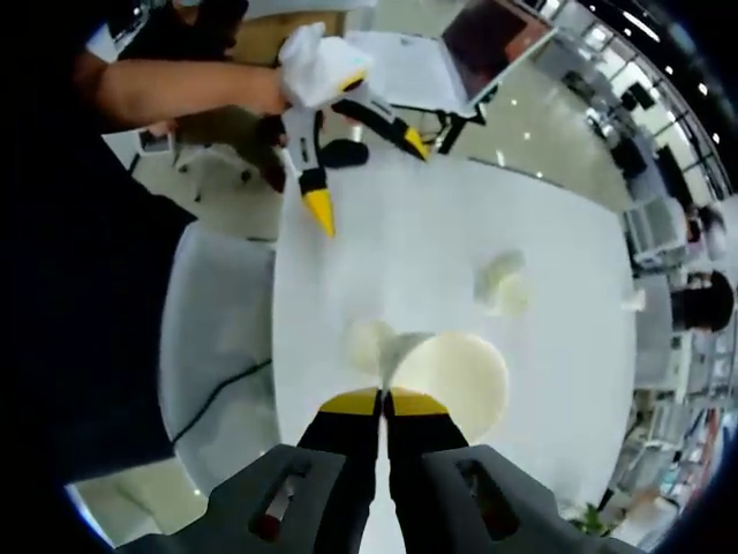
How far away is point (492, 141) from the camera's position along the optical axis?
69.68 inches

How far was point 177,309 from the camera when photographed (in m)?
0.218

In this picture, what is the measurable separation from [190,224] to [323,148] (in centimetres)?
29.6

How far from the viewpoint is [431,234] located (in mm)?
443

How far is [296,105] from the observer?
0.171 metres

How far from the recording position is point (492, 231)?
1.542 feet

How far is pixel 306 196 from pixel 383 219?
240 millimetres

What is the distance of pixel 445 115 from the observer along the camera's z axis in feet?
1.110

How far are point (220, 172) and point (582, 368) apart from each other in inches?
75.48

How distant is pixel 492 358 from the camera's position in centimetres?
11.0

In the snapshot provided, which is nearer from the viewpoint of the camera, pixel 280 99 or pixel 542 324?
pixel 280 99

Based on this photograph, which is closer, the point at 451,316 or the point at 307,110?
the point at 307,110

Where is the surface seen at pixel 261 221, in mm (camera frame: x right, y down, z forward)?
(-640, -319, 1166)

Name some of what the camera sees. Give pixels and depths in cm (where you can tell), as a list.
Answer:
- upright cup (371, 343)
- desk (484, 232): 46.6 cm

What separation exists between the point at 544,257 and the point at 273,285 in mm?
582

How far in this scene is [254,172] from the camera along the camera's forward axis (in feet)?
3.932

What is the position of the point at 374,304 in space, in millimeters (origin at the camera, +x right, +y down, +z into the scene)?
(-11, 39, 401)

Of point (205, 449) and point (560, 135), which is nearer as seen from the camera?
point (205, 449)
